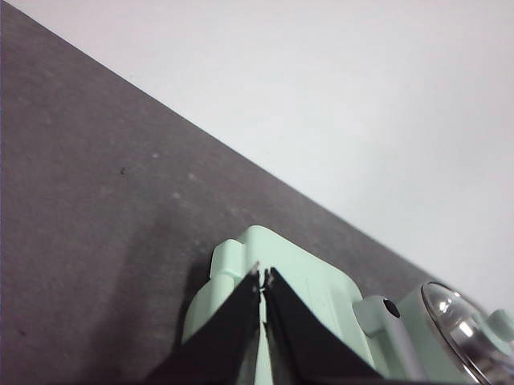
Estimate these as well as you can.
Question: How much further along its pointing direction must the tool tip go to reach the level of the lid at (480, 338), in millimetres? Answer in a sentence.
Answer: Along the tool axis, the lid at (480, 338) sits beyond the tool tip by 193 mm.

Question: From the jaws, how far left or right is the lid at (480, 338), in millimetres? Answer in a sentence.
Answer: Measured sideways from the fingers, the position of the lid at (480, 338) is 222 mm to the right.

